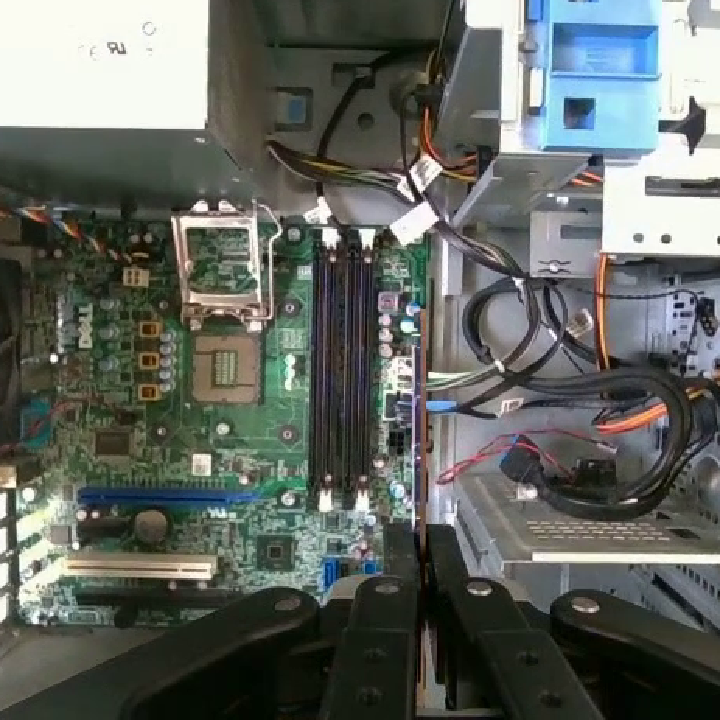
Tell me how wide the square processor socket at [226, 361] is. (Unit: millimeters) About 41 mm, judging by the image.
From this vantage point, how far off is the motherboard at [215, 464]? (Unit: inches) 14.5 in, roughly.
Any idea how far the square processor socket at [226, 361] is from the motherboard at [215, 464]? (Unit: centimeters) 6.2 cm or so.
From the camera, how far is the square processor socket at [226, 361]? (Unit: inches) Maybe 14.3 in.
